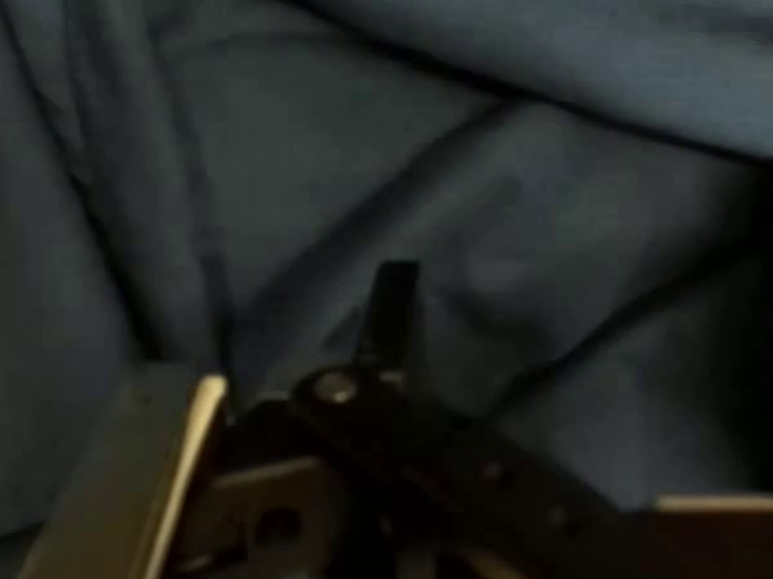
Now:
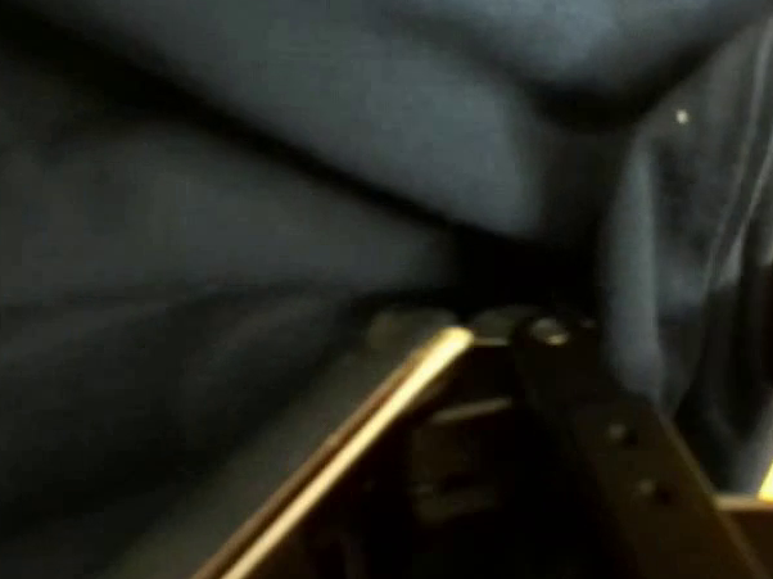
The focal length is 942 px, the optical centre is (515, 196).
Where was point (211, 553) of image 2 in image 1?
on the gripper
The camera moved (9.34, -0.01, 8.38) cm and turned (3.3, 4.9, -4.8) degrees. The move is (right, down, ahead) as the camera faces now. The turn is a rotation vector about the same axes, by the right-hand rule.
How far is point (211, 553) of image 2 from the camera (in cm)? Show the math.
Same point in image 1: it moves with the camera, so can't triangulate
Depth by eye ≈ 8.3 cm
